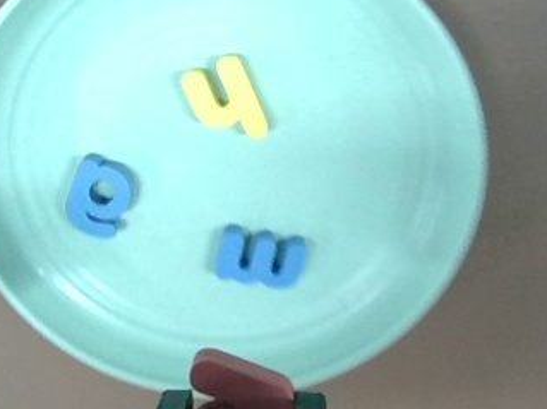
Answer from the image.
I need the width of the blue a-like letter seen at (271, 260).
0.9 inches
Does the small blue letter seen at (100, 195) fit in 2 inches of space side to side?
yep
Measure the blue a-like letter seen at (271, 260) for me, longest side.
1.4 inches
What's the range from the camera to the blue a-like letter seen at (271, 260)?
11.2 inches
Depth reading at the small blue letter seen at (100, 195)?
10.8 inches
